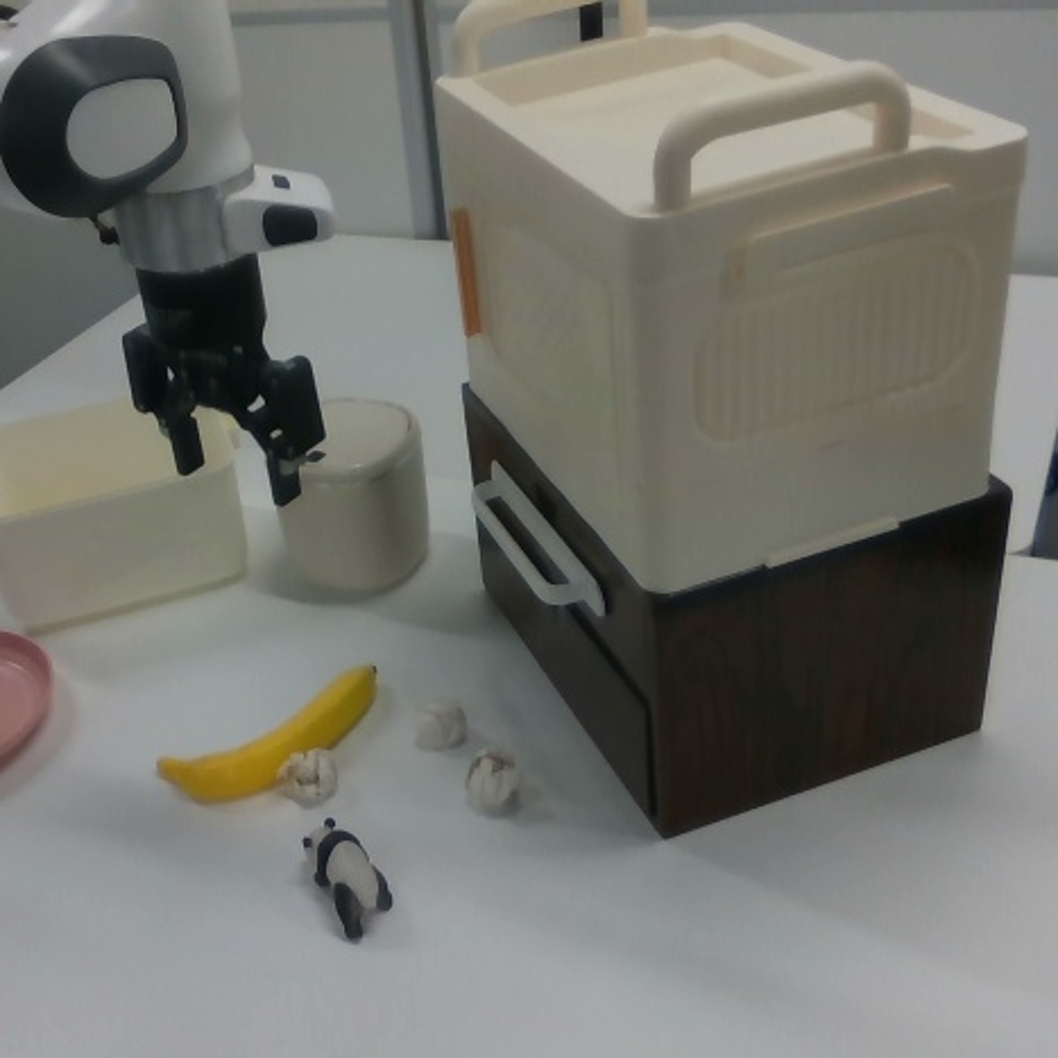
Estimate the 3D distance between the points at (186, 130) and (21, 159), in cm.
10.7
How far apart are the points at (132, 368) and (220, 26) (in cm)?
24.6
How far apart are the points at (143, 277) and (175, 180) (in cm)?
7.9
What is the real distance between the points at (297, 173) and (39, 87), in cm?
20.3
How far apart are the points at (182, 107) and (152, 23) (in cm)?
4.4
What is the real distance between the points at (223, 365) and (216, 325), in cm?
3.8
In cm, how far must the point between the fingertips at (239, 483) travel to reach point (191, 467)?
4.2
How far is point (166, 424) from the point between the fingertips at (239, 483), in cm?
6.2
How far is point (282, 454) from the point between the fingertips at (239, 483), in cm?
6.9
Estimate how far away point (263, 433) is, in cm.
87.0
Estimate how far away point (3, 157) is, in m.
0.69
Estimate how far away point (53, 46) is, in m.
0.68
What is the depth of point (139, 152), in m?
0.72
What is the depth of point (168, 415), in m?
0.92
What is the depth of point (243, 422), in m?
0.87
